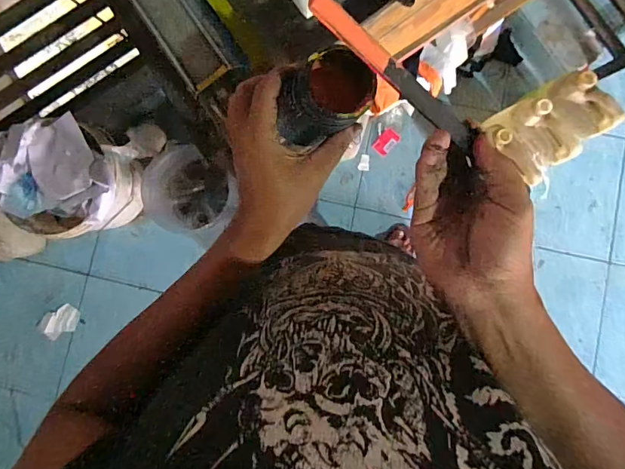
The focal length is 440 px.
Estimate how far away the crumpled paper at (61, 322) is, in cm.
141.7
